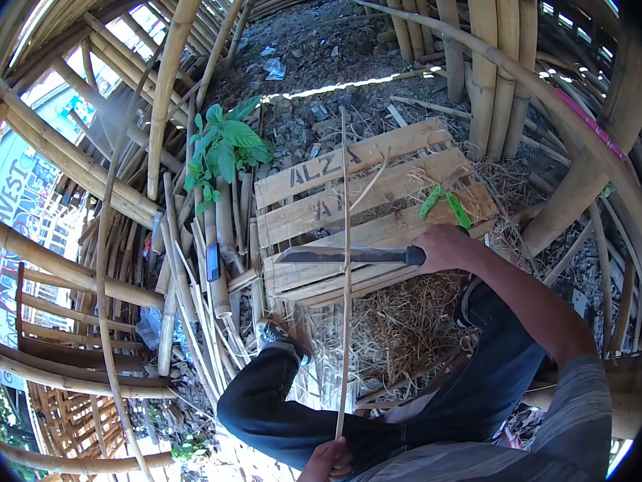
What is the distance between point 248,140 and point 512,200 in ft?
3.86

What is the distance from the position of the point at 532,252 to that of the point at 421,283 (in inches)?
17.32

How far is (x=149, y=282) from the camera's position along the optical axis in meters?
1.32

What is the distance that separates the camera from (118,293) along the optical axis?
35.14 inches

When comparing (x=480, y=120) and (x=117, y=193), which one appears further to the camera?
(x=117, y=193)

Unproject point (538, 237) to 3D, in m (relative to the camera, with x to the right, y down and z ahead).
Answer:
(0.718, -0.009, 0.571)

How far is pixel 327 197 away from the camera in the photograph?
624 mm

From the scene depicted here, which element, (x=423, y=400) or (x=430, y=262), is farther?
(x=423, y=400)

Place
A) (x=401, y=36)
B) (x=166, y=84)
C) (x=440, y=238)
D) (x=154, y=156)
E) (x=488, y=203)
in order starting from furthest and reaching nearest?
(x=401, y=36) → (x=154, y=156) → (x=166, y=84) → (x=488, y=203) → (x=440, y=238)

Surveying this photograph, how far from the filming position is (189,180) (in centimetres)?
116.4

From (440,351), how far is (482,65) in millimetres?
968

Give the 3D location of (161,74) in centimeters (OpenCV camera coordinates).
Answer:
(-50.0, -52.8, 52.3)

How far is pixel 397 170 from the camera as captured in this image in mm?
586

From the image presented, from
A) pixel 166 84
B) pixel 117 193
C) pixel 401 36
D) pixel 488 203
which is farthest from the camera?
pixel 401 36

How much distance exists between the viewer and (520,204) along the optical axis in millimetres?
759

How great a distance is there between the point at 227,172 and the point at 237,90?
1.23 m

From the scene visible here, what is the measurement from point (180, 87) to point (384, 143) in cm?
212.0

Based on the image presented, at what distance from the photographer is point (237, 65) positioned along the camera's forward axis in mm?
2083

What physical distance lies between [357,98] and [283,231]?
112.1 cm

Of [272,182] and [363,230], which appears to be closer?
[363,230]

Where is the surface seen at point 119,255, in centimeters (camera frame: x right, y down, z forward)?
(-130.6, 10.5, 120.7)

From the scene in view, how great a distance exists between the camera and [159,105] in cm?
63.0

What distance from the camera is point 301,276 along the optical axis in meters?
0.57
